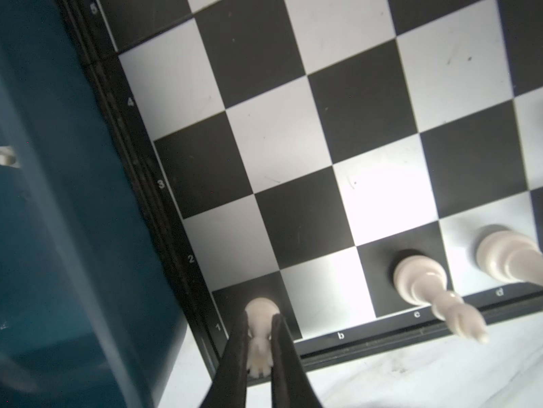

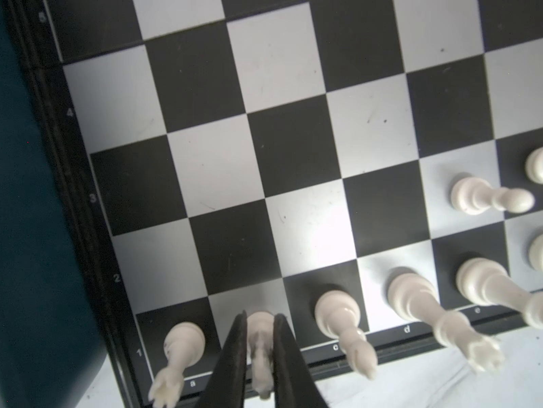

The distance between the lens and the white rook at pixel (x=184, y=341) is 10.0 cm.
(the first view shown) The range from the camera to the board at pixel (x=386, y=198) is 10.0 cm.
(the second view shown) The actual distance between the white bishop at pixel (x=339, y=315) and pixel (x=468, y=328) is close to 4.3 cm.
